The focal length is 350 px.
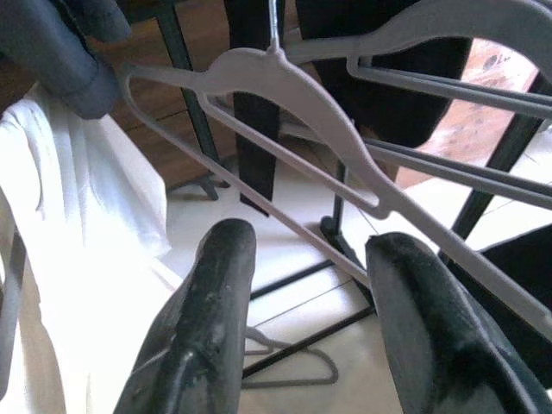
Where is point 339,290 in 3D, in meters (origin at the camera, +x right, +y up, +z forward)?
(0.151, -0.211, 0.885)

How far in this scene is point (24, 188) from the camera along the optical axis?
198 mm

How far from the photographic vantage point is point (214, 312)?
6.3 cm

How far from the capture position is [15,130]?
192 mm

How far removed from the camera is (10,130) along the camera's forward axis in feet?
0.622

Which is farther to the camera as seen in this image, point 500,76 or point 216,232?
point 500,76

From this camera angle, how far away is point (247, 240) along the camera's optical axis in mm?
95

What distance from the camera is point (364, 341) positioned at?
812 mm

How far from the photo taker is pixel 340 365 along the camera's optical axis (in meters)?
0.788

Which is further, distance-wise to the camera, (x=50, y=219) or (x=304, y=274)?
(x=304, y=274)

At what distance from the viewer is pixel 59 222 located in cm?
21.9

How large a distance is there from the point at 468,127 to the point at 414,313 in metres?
1.012

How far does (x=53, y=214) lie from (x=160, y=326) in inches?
7.67

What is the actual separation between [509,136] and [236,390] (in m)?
0.391

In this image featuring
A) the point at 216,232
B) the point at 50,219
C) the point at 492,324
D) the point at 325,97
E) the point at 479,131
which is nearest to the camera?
the point at 492,324

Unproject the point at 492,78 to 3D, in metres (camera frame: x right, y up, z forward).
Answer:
(0.504, 0.302, 0.825)

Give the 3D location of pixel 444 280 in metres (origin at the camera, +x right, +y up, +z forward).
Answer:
(0.034, -0.015, 0.071)

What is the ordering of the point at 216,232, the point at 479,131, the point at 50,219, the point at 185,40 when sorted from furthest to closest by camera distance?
the point at 479,131 → the point at 185,40 → the point at 50,219 → the point at 216,232

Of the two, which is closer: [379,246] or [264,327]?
[379,246]

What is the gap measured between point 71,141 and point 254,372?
0.693 metres

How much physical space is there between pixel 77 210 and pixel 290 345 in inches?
26.50

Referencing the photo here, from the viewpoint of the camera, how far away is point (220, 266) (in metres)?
0.073
